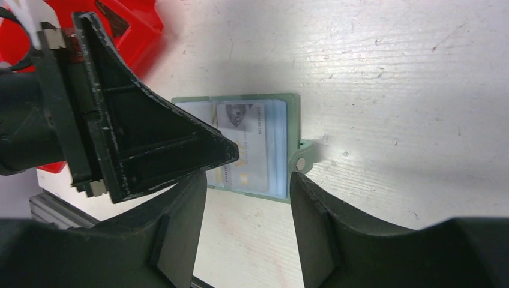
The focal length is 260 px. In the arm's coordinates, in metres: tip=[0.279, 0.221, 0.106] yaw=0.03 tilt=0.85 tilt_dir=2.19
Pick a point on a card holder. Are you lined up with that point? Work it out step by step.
Card holder: at (257, 119)
Spot straight below the gripper: (308, 146)
Gap right in the image: about -0.050 m
Gap up in the image: about 0.021 m
Image right, in the arm's axes = (cos(yaw), sin(yaw)) = (cos(0.03), sin(0.03)) = (1.000, 0.030)
Image up, in the arm's axes = (-sin(yaw), cos(yaw)) = (-0.030, 1.000)
Move = gap right * image right + gap up * image up = -0.050 * (1.000, 0.030) + 0.021 * (-0.030, 1.000) = (-0.051, 0.019) m
Goal = tip + move = (0.279, 0.221) + (-0.051, 0.019) = (0.228, 0.240) m
Distance to move = sqrt((-0.051)^2 + 0.019^2) = 0.054 m
Lined up (within 0.02 m)? 0.054 >= 0.02, so no
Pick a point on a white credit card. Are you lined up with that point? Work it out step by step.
White credit card: at (240, 117)
Spot straight below the gripper: (308, 146)
Gap right in the image: about -0.069 m
Gap up in the image: about 0.022 m
Image right, in the arm's axes = (cos(yaw), sin(yaw)) = (cos(0.03), sin(0.03)) = (1.000, 0.030)
Image up, in the arm's axes = (-sin(yaw), cos(yaw)) = (-0.030, 1.000)
Move = gap right * image right + gap up * image up = -0.069 * (1.000, 0.030) + 0.022 * (-0.030, 1.000) = (-0.070, 0.020) m
Goal = tip + move = (0.279, 0.221) + (-0.070, 0.020) = (0.209, 0.241) m
Distance to move = sqrt((-0.070)^2 + 0.020^2) = 0.073 m
Lined up (within 0.02 m)? 0.073 >= 0.02, so no
